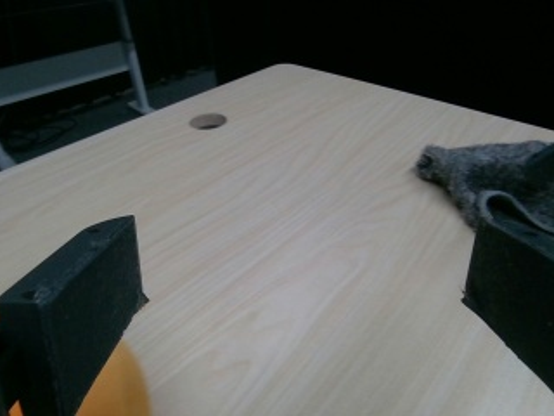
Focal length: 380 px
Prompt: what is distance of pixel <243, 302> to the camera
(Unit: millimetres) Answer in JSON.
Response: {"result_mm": 267}

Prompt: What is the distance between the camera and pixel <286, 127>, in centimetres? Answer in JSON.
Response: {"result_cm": 47.8}

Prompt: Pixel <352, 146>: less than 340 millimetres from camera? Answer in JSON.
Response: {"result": false}

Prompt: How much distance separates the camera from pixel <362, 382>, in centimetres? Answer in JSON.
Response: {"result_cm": 22.0}

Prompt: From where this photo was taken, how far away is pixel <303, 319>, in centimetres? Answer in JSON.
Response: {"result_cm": 25.5}

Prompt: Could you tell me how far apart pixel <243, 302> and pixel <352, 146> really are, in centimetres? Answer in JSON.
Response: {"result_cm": 24.3}

